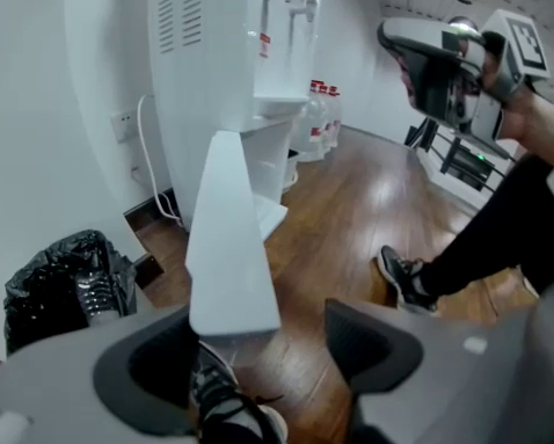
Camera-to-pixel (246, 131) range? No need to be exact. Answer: about 265 millimeters
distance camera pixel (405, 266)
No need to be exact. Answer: about 466 millimeters
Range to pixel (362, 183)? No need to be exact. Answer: about 1018 millimeters
